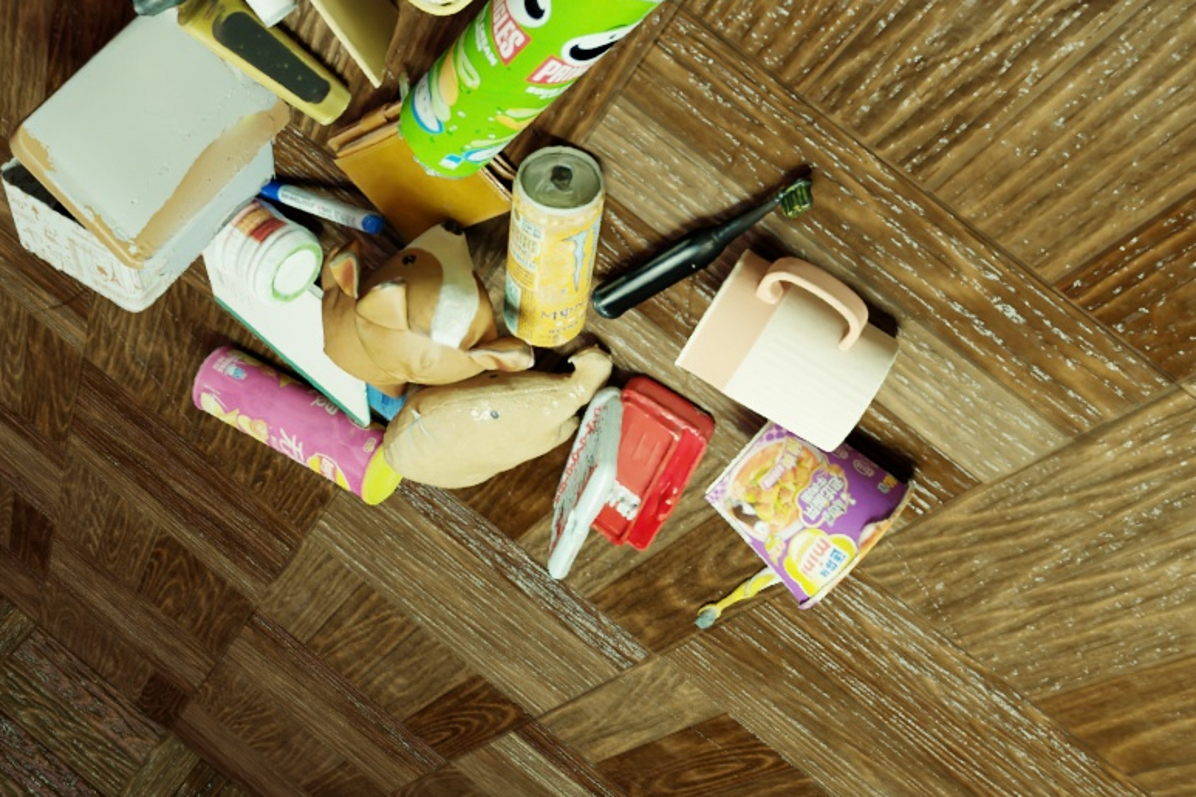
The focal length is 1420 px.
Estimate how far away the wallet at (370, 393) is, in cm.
120.6
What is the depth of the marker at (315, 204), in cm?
108.4
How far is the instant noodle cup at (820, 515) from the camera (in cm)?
93.5
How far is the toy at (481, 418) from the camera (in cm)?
109.0
